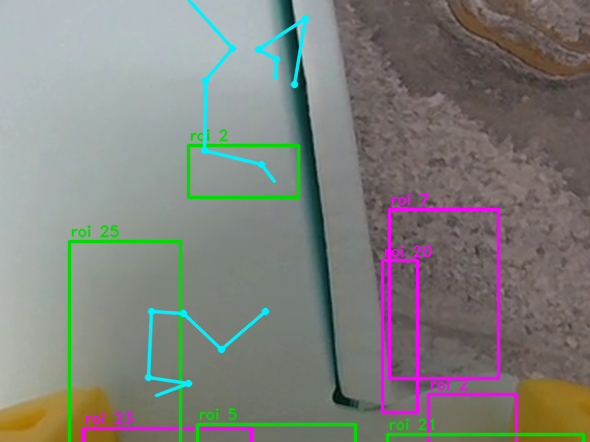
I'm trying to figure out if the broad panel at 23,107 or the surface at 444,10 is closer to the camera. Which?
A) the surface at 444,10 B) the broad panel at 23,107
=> B
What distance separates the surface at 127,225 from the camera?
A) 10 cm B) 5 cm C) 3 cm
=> A
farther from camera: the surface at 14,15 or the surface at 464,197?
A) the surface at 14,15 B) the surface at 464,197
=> B
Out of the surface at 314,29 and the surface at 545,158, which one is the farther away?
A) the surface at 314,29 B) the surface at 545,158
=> B
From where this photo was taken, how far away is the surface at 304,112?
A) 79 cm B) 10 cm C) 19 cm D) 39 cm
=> B
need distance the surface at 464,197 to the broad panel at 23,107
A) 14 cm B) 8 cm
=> B
